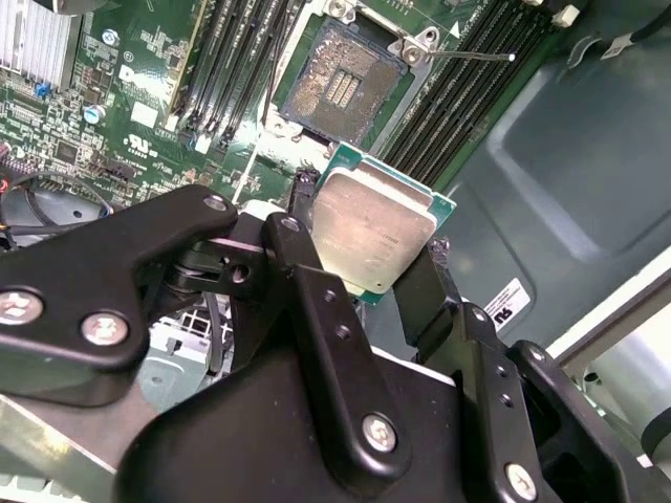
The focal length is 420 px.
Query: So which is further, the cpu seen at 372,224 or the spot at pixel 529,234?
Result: spot at pixel 529,234
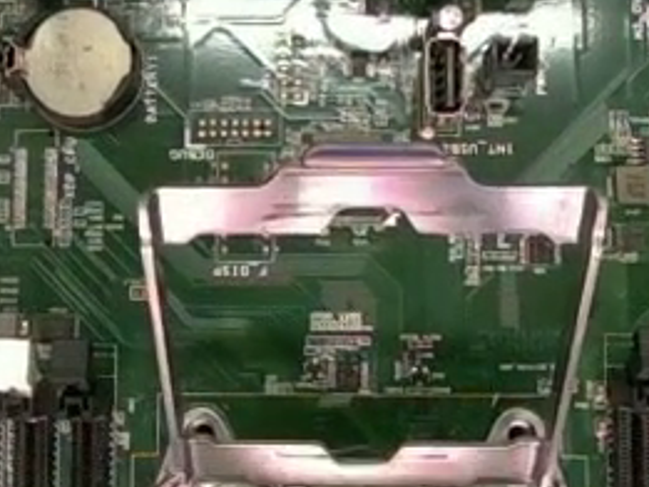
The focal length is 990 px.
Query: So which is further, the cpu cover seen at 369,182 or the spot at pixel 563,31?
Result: spot at pixel 563,31
